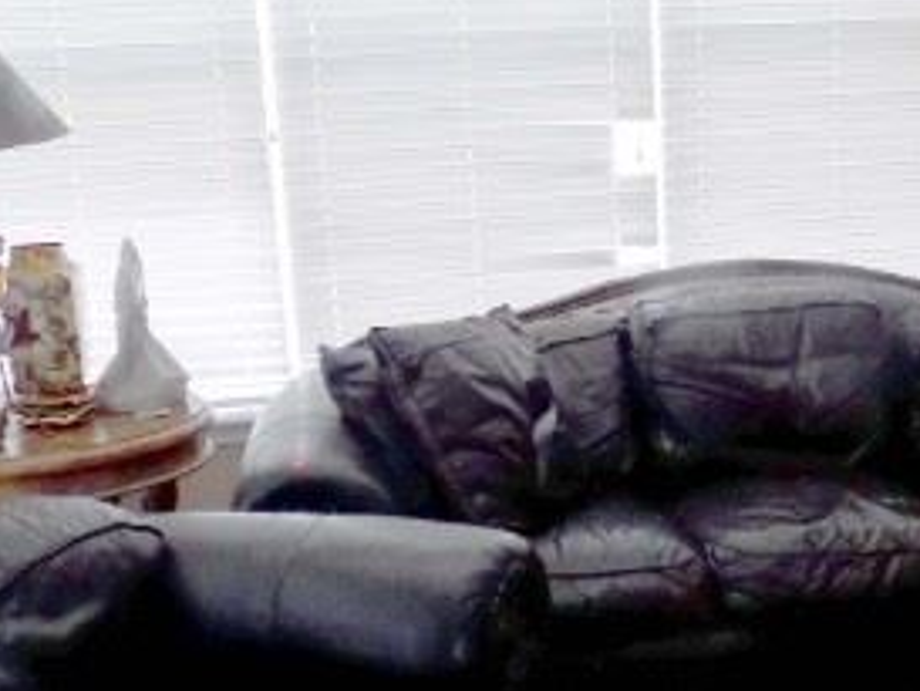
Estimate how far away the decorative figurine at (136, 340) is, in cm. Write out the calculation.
Edges: (134, 241), (105, 412)
True size ~ 24.6 cm
Size in pixels = sqrt((134 - 105)**2 + (412 - 241)**2) = 173 px
Focal length ~ 1430 px
Depth = focal length * true size / size in pixels = 1430 * 24.6 / 173 = 203.3 cm
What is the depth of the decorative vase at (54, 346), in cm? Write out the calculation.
Edges: (33, 241), (55, 429)
True size ~ 25.6 cm
Size in pixels = sqrt((55 - 33)**2 + (429 - 241)**2) = 189 px
Depth = focal length * true size / size in pixels = 1430 * 25.6 / 189 = 193.7 cm
